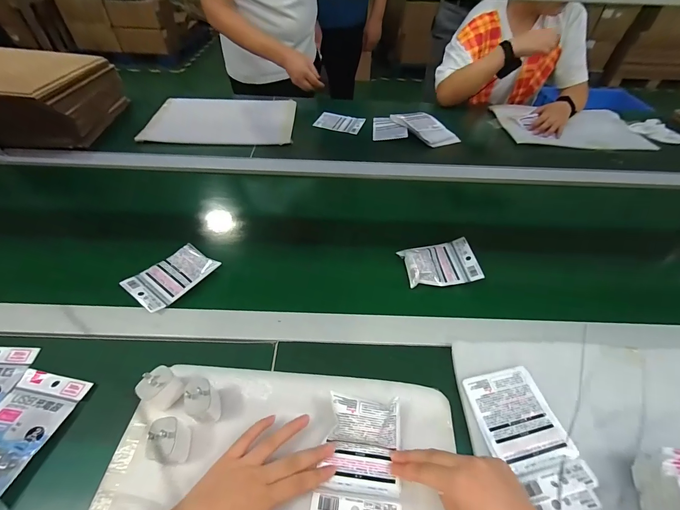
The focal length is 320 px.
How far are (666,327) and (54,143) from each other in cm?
148.9

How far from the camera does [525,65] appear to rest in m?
1.039

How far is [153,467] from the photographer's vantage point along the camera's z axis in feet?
1.174

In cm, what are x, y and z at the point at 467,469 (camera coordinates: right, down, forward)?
(12.7, 21.5, 31.6)

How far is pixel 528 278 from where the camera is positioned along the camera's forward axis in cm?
104.2

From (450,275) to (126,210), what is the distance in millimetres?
825

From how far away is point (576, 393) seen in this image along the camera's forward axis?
43.0 centimetres

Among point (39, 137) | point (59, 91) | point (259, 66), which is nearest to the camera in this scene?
point (59, 91)

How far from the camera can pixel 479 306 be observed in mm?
1152

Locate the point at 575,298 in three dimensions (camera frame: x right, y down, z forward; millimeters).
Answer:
(683, 127, 915)

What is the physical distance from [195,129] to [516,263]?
1.123 m

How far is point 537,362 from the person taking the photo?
453 millimetres

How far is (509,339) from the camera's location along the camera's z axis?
0.472 m

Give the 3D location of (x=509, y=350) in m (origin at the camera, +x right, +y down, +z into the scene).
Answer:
(0.249, 0.140, 0.463)

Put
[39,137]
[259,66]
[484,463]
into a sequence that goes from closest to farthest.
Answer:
[484,463], [39,137], [259,66]

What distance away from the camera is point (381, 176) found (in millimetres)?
934

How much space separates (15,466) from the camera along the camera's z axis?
357 mm

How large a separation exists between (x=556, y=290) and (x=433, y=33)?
53.57 inches

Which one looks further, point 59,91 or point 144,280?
point 59,91

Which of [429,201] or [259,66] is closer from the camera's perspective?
[259,66]

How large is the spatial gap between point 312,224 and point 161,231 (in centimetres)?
46.0

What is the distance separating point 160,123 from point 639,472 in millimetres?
1202

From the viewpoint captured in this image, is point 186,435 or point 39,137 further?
point 39,137
